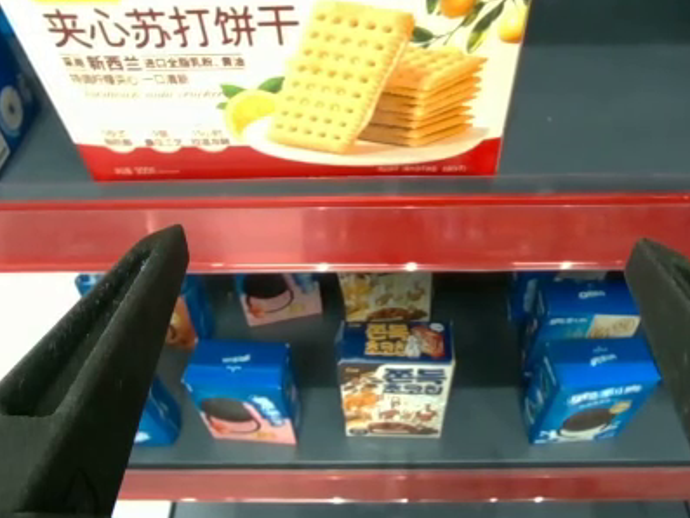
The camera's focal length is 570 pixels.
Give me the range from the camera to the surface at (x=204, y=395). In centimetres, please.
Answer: 56.1
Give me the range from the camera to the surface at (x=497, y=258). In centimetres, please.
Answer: 30.0
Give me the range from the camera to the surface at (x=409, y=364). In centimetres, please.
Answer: 51.3
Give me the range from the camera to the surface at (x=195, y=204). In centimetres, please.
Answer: 28.8
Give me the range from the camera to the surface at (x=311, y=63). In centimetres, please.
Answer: 24.1
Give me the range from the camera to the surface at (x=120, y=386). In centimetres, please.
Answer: 9.7
